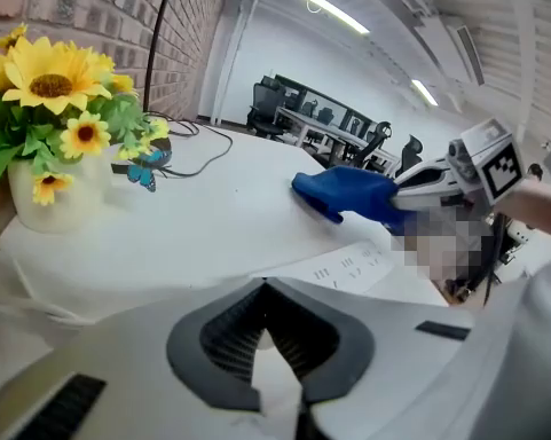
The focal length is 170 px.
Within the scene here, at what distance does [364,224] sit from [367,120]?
478.9 cm

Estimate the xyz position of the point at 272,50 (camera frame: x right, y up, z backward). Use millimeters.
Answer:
(-3, 3124, -2310)

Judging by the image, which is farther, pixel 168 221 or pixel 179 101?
pixel 179 101

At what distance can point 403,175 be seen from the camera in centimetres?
24.2

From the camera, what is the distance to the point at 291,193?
12.89 inches

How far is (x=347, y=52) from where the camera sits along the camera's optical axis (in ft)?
8.29

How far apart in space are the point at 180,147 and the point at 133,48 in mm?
301

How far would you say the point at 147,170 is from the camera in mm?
120

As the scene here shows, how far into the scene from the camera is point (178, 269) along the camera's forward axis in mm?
142

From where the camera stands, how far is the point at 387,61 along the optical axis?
2.55 metres

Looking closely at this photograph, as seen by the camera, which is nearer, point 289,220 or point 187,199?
point 187,199

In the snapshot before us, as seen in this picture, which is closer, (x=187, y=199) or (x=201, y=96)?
(x=187, y=199)

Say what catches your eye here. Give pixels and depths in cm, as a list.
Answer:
- cloth (344, 194): 26.6 cm

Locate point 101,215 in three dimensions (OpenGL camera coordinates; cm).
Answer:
(-18.5, -0.4, -13.5)

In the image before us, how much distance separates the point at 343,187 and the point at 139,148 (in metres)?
0.27

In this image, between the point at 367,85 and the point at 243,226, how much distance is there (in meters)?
4.91

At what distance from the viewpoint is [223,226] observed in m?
0.20

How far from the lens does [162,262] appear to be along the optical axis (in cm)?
13.9
